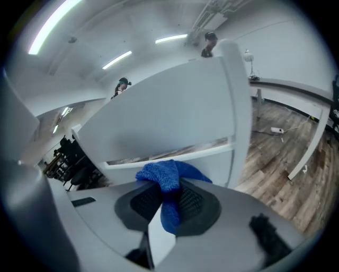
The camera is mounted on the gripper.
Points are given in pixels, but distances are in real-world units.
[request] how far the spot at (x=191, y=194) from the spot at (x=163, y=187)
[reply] Approximately 3.1 centimeters
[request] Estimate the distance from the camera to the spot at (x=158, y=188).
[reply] Approximately 8.0 centimeters
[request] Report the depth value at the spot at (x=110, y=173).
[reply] Approximately 17.2 centimeters
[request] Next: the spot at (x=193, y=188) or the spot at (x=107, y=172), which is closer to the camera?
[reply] The spot at (x=193, y=188)
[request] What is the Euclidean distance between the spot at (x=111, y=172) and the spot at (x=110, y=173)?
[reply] Approximately 0.9 centimeters
